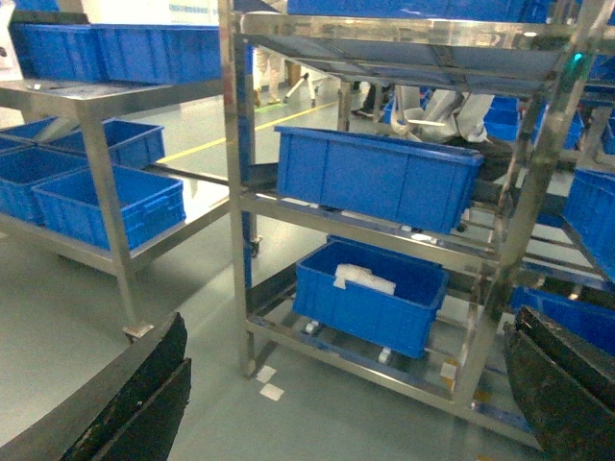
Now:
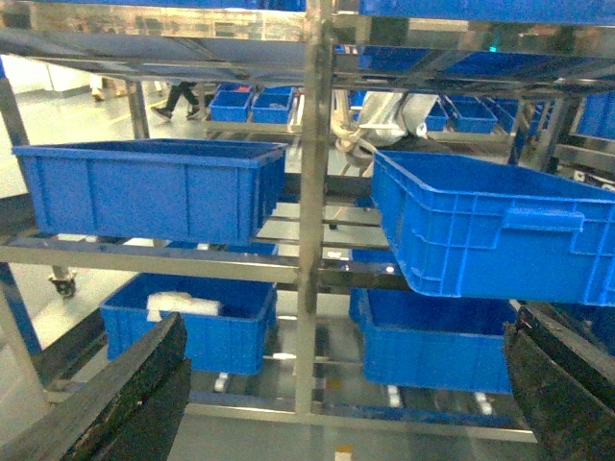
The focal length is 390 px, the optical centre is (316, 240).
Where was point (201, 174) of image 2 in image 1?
[421, 164]
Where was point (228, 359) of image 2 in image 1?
[394, 337]
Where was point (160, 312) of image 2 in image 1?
[345, 281]
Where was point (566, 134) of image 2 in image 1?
out of view
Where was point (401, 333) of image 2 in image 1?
hidden
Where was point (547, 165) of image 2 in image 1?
out of view
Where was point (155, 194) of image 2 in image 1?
[376, 176]
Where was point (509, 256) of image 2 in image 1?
out of view
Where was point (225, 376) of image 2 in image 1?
[388, 351]
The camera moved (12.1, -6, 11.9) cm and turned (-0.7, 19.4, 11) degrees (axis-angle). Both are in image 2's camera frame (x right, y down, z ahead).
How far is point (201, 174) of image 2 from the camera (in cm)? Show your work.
In image 1: (421, 164)
Lens distortion: small
With the camera's turn undone = (421, 164) rotated by (0.7, -19.4, -11) degrees = (271, 155)
Parallax in x = 271 - 201 = 70 px
Pixels from centre = 271 - 316 = -45 px
Depth = (focal length * move right - pixels from centre * move ahead) / parallax = (390 * 12.1 - (-45) * 11.9) / 70 = (4719 - (-535.5)) / 70 = 5254.5 / 70 = 75.1 cm
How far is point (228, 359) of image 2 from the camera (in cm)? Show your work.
In image 1: (394, 337)
Lens distortion: small
With the camera's turn undone = (394, 337) rotated by (0.7, -19.4, -11) degrees = (278, 327)
Parallax in x = 278 - 228 = 50 px
Pixels from centre = 278 - 316 = -38 px
Depth = (focal length * move right - pixels from centre * move ahead) / parallax = (390 * 12.1 - (-38) * 11.9) / 50 = (4719 - (-452.2)) / 50 = 5171.2 / 50 = 103.4 cm
